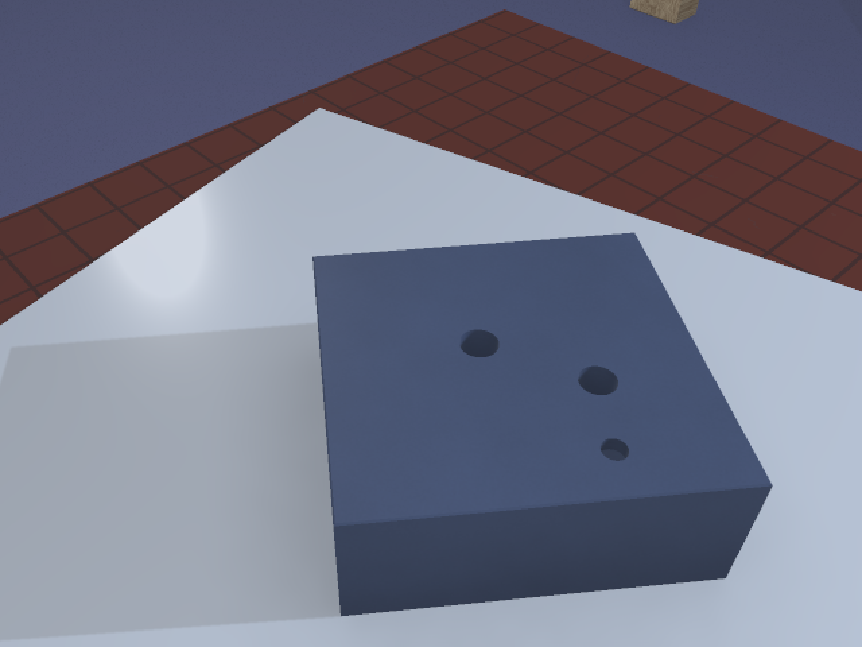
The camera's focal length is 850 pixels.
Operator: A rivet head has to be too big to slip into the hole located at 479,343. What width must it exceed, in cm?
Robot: 1.2 cm.
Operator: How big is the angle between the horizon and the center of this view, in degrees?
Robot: 43°.
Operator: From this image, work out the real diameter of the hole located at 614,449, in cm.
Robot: 0.7 cm.
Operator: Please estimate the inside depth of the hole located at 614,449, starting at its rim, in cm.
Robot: 0.4 cm.
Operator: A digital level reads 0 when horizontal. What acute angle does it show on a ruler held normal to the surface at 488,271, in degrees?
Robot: 90°.
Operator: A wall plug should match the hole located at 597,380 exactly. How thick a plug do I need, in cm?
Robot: 1.1 cm.
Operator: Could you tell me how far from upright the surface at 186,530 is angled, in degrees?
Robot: 90°.
